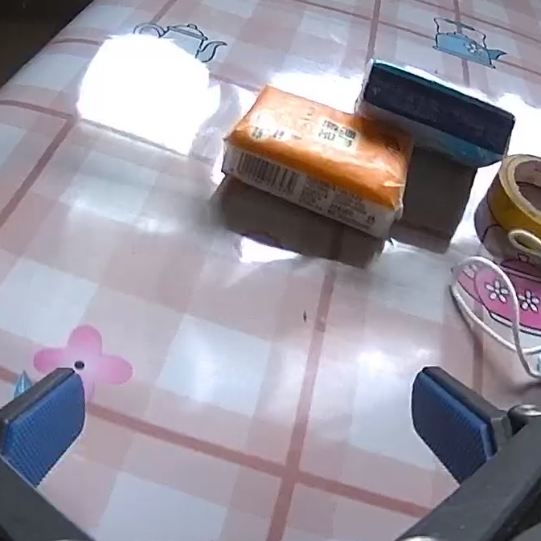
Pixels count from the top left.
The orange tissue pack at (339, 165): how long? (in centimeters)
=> 7.3 cm
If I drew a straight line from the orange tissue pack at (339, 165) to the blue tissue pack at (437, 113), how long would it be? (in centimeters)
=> 5.7 cm
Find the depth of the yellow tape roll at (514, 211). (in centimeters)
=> 26.0 cm
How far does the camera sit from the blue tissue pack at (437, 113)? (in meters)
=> 0.253 m
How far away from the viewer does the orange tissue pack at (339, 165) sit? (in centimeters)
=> 23.7 cm
